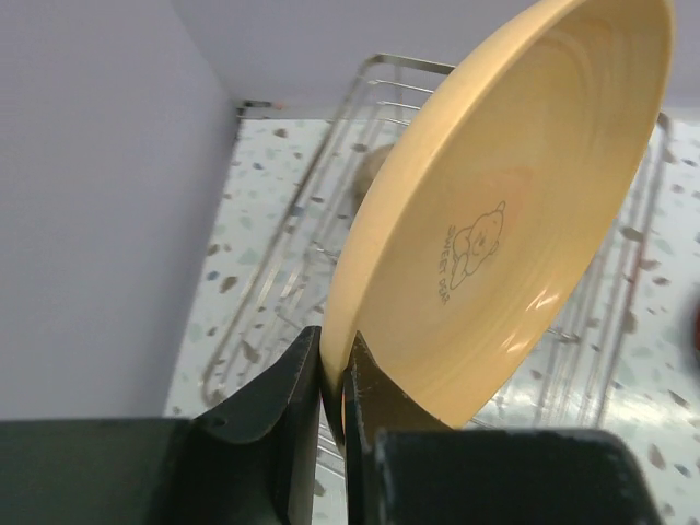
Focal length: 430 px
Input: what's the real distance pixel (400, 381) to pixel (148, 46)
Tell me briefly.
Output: Close to 0.465 meters.
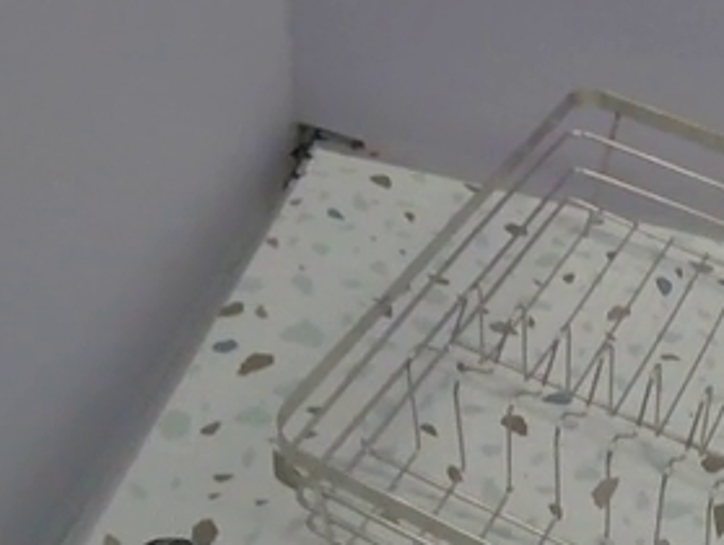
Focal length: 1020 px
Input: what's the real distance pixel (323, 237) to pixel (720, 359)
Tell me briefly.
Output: Close to 0.304 meters.
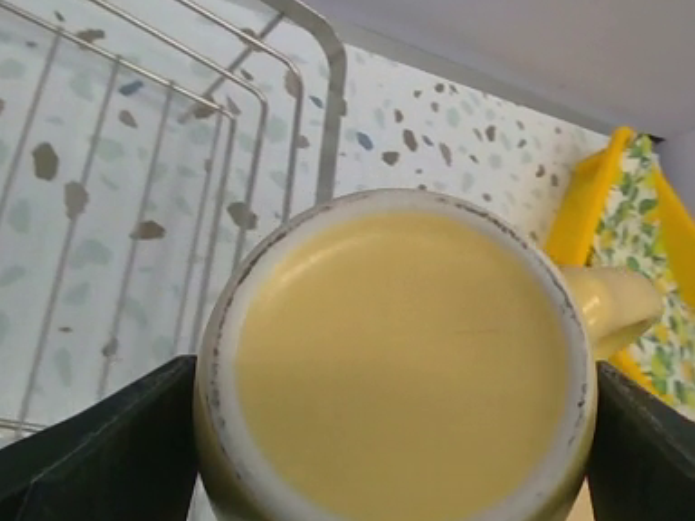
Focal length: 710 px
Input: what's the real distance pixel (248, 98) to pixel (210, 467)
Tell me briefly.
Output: Close to 0.389 meters.
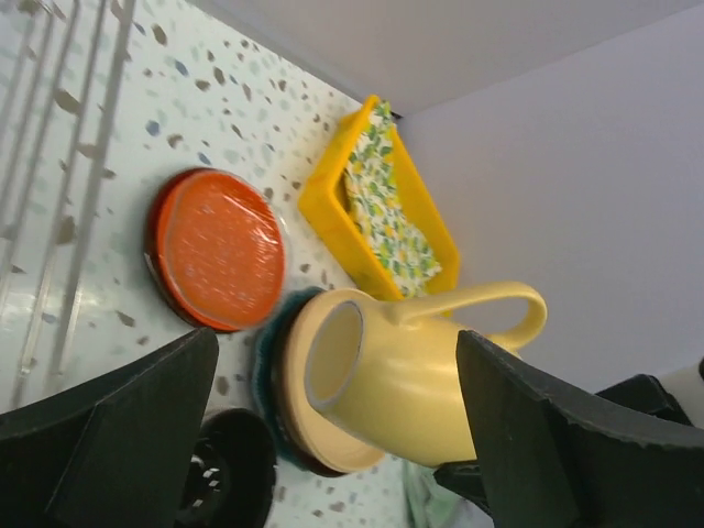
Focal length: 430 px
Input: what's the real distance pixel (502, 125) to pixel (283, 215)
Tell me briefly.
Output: Close to 0.510 meters.
